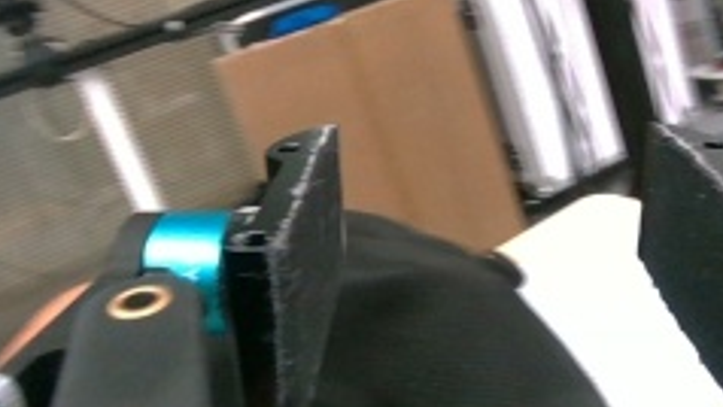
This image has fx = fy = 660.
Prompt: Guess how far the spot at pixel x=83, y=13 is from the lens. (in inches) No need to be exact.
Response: 92 inches

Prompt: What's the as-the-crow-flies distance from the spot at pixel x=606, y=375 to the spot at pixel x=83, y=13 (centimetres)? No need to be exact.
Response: 234 centimetres

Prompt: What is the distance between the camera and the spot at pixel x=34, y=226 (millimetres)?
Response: 2395 millimetres

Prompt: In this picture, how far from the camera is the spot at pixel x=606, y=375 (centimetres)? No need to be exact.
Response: 46 centimetres

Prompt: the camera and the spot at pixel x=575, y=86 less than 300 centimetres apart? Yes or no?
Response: yes

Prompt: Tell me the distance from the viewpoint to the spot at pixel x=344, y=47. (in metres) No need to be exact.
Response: 1.89 metres

